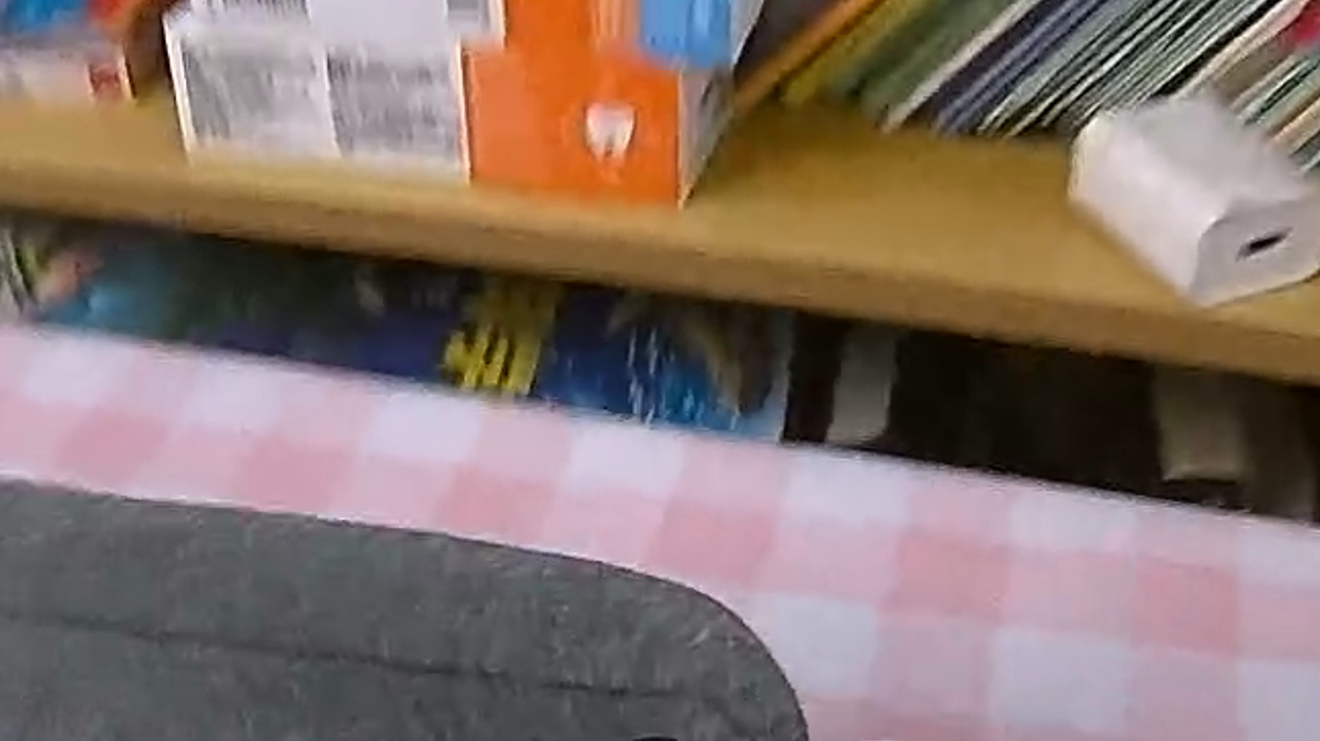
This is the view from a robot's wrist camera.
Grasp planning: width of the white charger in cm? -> About 6.3 centimeters.
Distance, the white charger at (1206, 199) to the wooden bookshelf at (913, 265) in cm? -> Just about 6.9 centimeters.
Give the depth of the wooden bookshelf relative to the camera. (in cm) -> Depth: 35.0 centimeters.
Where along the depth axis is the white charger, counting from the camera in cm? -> I'd say 32.5 centimeters.
